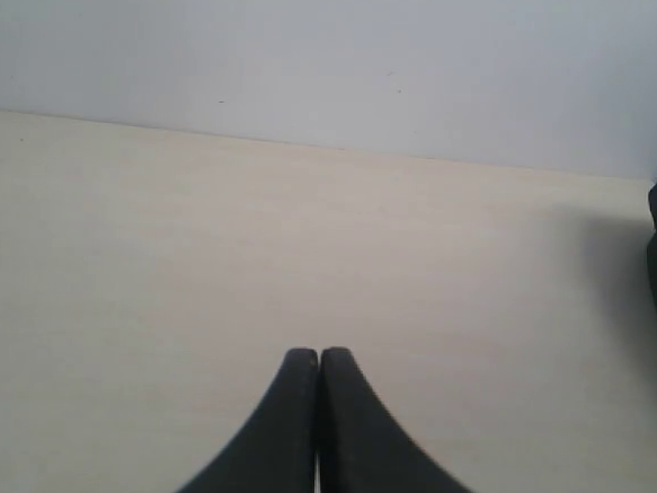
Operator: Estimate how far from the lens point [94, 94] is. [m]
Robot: 0.658
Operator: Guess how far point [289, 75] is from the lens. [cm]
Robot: 64.5
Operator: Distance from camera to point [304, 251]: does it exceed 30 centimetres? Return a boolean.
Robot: True
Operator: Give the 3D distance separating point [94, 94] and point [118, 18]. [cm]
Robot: 9.8
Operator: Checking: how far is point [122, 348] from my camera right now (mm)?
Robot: 374
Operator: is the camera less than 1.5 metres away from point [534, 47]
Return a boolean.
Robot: True
